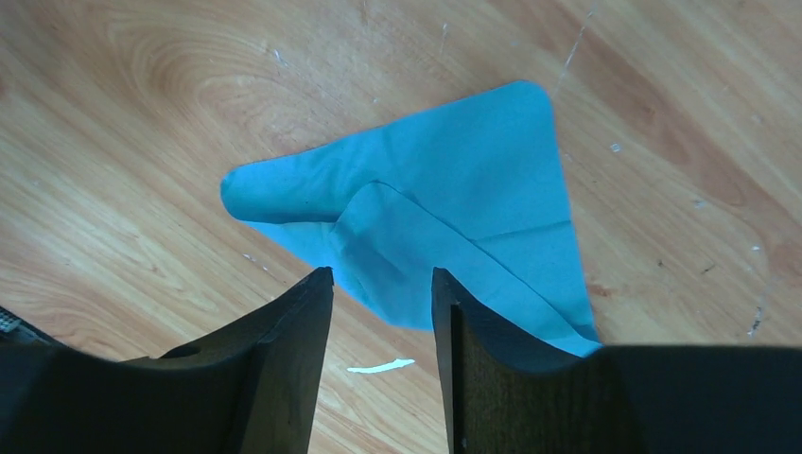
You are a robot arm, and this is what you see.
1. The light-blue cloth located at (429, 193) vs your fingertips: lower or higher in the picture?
Higher
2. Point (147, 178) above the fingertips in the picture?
Yes
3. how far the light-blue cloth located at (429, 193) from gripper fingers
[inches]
Approximately 1.5 inches
